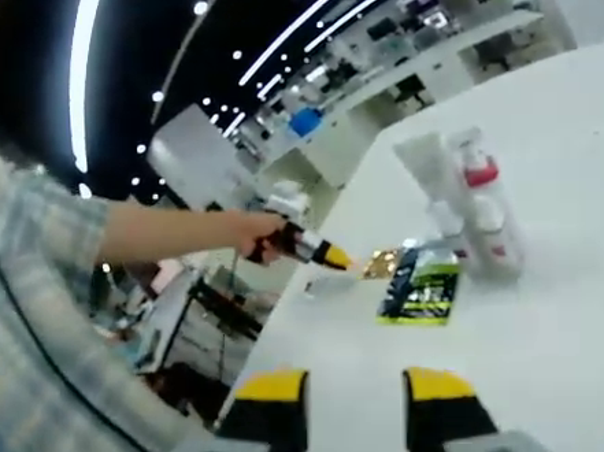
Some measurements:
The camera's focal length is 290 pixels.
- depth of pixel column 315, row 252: 0.48 m
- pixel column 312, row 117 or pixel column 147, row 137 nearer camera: pixel column 312, row 117
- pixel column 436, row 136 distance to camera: 0.25 m
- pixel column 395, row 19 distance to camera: 4.03 m
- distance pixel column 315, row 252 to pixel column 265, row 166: 3.26 m
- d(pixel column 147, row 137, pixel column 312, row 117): 3.20 m
